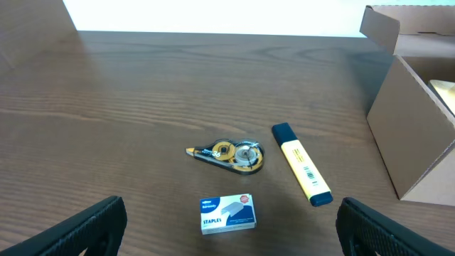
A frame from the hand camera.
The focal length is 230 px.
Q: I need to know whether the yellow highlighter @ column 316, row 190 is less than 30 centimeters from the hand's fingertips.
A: Yes
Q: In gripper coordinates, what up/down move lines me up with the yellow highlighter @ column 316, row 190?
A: Down: 9.1 centimeters
